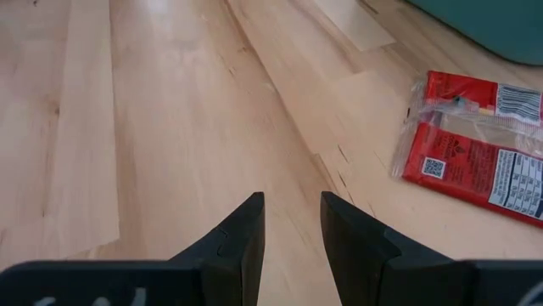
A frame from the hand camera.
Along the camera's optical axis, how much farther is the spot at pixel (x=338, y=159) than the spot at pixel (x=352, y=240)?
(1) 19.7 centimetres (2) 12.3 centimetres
2
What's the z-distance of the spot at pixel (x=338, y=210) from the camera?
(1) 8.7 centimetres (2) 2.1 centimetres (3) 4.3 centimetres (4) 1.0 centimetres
1
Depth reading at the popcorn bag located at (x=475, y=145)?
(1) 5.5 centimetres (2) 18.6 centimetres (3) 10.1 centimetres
2
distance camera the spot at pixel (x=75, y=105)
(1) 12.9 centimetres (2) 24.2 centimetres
2
